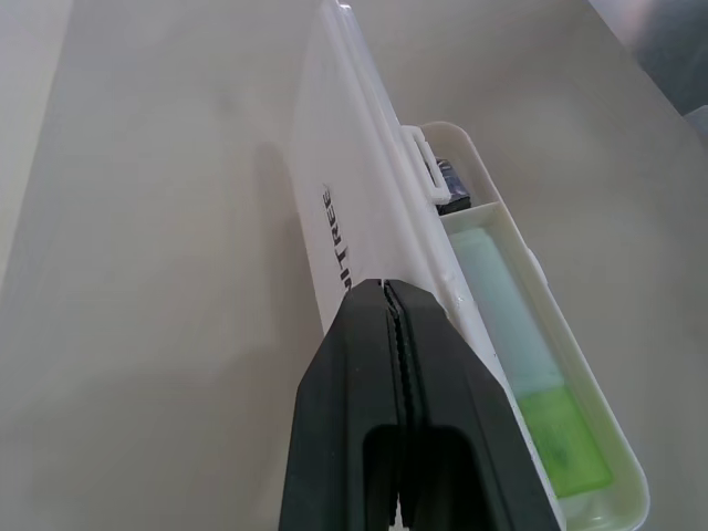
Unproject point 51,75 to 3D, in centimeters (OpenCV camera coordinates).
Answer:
(-22.9, -14.5, 32.7)

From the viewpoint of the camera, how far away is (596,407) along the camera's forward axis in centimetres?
13.9

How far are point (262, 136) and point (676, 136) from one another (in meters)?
0.223

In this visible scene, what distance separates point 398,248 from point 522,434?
6.1 cm

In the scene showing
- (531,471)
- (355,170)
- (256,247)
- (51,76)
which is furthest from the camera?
(51,76)

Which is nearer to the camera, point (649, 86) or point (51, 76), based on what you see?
point (649, 86)

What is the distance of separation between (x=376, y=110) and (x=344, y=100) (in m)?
0.017

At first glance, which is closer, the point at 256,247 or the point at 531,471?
the point at 531,471

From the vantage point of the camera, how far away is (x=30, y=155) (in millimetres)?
285

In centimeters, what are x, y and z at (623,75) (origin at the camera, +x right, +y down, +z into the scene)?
(15.4, -10.9, 24.5)

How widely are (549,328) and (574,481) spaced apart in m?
0.049

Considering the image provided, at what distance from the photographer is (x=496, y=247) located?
165mm

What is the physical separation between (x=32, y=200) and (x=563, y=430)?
306mm

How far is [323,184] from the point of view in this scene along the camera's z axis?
0.533 feet

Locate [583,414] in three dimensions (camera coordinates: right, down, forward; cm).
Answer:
(7.4, 4.8, 14.0)

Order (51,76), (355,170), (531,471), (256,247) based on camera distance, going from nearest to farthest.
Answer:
(531,471) < (355,170) < (256,247) < (51,76)

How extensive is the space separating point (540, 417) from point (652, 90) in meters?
0.203

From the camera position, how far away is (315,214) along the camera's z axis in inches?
6.70

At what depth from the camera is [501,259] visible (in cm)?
16.3

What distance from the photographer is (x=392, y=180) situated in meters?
0.120

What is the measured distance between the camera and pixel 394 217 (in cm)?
11.5

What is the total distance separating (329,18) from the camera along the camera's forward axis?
0.156 meters
